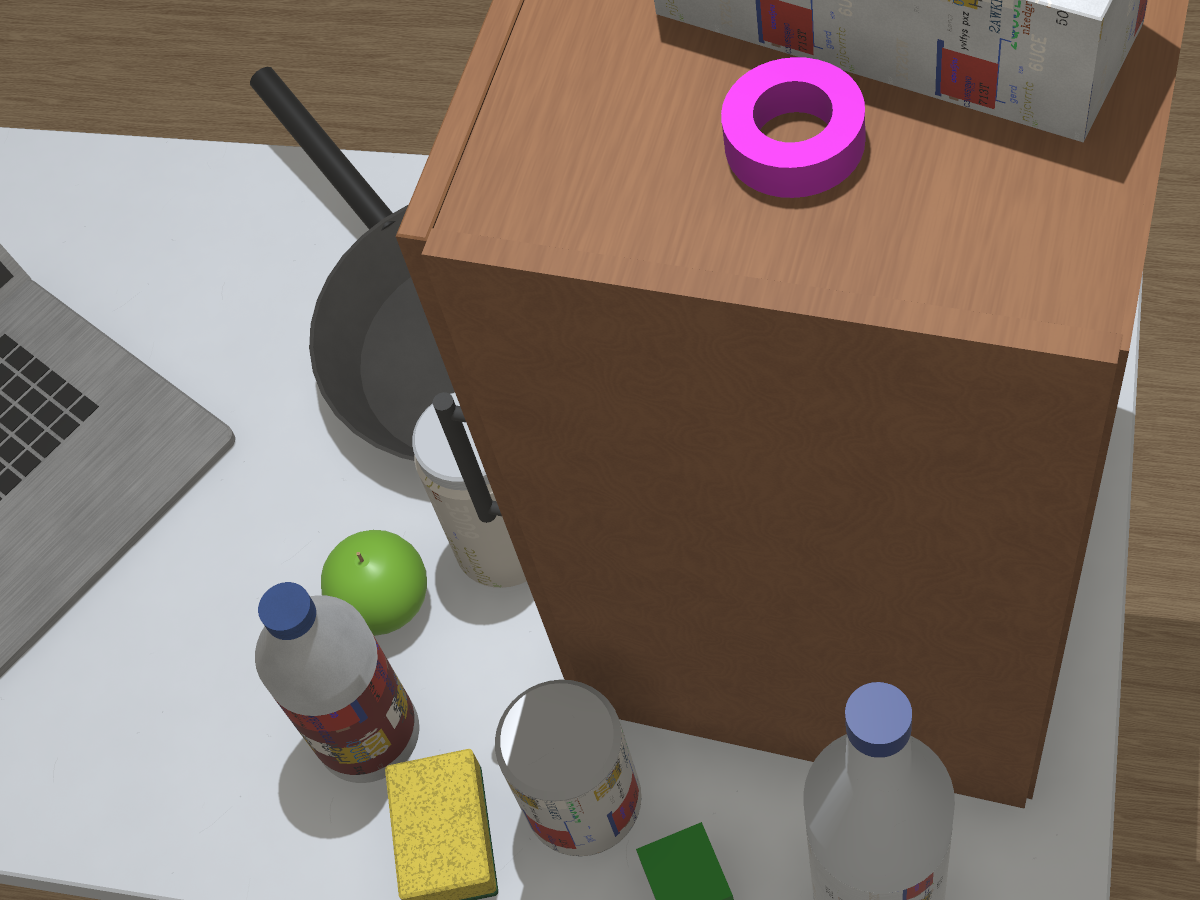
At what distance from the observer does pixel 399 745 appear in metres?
1.14

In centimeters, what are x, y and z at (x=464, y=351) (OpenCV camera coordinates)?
(-6.0, -4.3, 79.4)

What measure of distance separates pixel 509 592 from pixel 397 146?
1.33 m

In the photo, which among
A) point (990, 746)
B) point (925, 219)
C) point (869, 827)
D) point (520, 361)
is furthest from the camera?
point (990, 746)

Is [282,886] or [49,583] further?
[49,583]

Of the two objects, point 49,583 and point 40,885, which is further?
point 49,583

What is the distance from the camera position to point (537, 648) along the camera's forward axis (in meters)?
1.19

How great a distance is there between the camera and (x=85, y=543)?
125.9cm

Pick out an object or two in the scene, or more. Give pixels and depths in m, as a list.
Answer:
- sponge (441, 828): 1.097 m
- can (569, 767): 1.023 m

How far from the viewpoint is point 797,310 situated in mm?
696

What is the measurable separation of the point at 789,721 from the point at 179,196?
0.68m

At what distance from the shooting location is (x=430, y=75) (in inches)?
97.47

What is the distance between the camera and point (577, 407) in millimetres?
809

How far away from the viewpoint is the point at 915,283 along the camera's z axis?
0.69 metres

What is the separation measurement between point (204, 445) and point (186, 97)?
53.37 inches

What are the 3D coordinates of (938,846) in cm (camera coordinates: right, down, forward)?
(16.9, 19.8, 89.6)

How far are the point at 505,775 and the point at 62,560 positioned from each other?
40.7 centimetres

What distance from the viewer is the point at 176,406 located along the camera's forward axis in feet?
4.29
